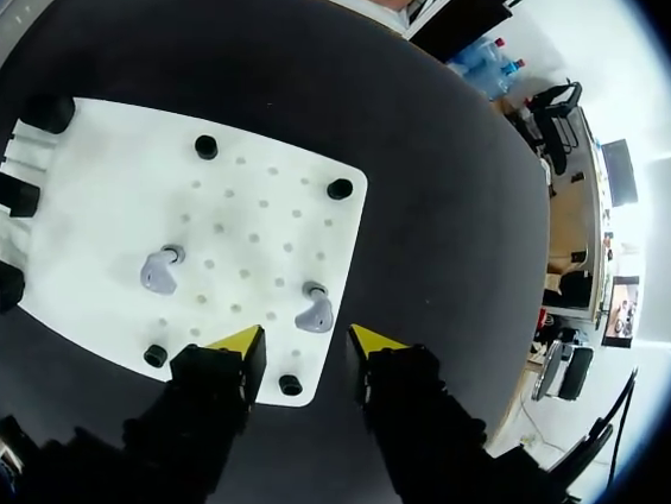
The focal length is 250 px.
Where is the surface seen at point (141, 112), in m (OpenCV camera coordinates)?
(-0.115, -0.084, 0.100)

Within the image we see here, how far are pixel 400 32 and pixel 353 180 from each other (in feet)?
4.986

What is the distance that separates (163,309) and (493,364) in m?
0.330

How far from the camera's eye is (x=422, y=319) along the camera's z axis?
18.5 cm

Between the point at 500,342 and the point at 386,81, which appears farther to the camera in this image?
the point at 500,342

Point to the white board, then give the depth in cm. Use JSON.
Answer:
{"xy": [258, 187], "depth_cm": 13.1}

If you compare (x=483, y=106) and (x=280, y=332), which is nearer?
(x=280, y=332)

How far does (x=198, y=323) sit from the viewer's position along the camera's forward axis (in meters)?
0.120

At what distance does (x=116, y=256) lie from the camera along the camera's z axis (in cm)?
10.0

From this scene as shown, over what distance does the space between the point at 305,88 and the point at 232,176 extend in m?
0.084

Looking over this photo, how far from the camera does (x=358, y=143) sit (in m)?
0.162

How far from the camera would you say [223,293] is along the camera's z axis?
125 mm

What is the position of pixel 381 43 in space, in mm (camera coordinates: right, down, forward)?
(49, -195, 174)

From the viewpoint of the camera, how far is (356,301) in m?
0.162

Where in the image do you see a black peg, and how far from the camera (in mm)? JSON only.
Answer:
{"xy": [291, 383], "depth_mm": 130}

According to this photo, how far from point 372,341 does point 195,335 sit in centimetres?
9.5

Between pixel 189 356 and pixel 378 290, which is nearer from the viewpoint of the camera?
pixel 189 356

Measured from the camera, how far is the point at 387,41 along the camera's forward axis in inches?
6.98

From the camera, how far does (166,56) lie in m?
0.107
